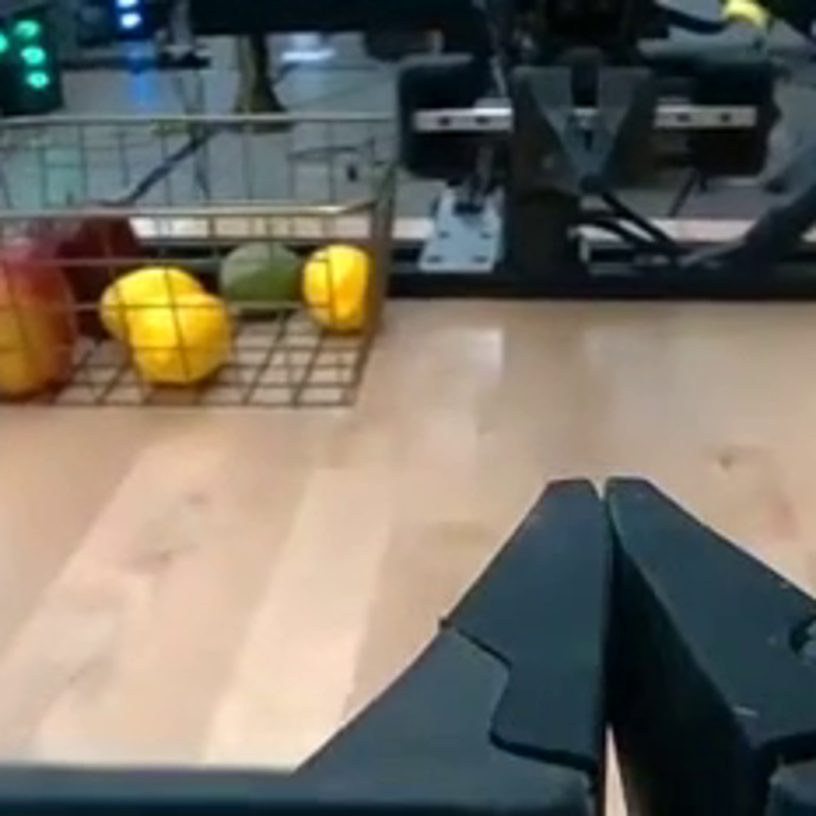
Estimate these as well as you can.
Prompt: how wide the lemon at 180,330 is, in millimeters? Roughly is fine. Reply in plain English.
Response: I'd put it at 57 mm.

Prompt: Depth estimate for the lemon at 180,330, please. (Unit: millimeters) Roughly is fine. Reply in plain English.
Response: Roughly 655 mm.

